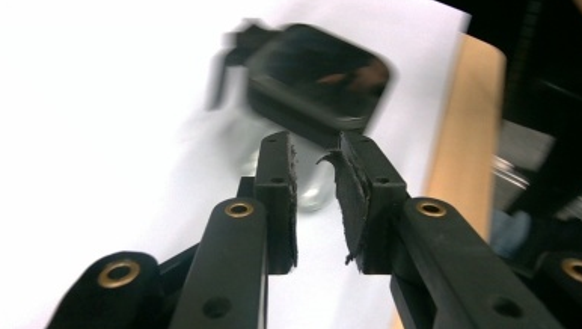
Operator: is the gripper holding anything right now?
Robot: nothing, the jaws look empty
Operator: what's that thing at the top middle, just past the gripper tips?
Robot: It's a blurry black boxy object with rounded corners and a glossy, reflective top.
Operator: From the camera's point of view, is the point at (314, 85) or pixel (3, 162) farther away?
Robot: pixel (3, 162)
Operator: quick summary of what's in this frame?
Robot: A black two-jaw gripper with worn pads points at a blurry dark object on a white surface, with a light wood-coloured edge and a dark cluttered area on the right.
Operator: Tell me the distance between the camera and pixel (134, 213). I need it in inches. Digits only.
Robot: 8.2
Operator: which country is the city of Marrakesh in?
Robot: Marrakesh is in Morocco.
